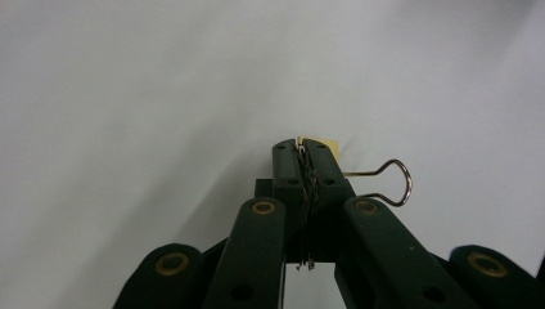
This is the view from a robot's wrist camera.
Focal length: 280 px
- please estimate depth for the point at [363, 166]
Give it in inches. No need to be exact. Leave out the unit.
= 6
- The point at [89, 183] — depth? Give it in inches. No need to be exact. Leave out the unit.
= 5
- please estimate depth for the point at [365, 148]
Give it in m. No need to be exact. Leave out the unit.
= 0.15
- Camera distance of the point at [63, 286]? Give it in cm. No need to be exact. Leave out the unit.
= 13
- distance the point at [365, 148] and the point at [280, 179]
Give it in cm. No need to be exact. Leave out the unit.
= 8
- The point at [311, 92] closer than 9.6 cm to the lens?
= No.
